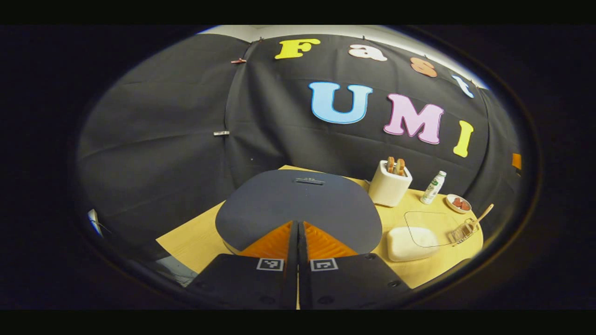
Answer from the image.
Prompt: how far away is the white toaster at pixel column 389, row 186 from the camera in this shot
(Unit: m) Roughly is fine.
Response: 0.46

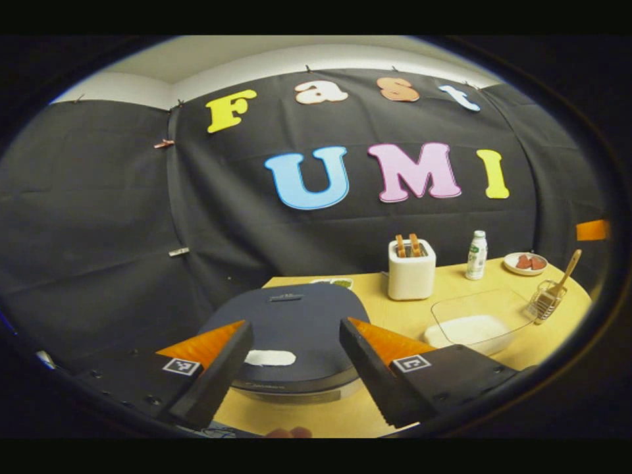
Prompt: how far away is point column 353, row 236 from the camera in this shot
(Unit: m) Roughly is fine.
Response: 0.81

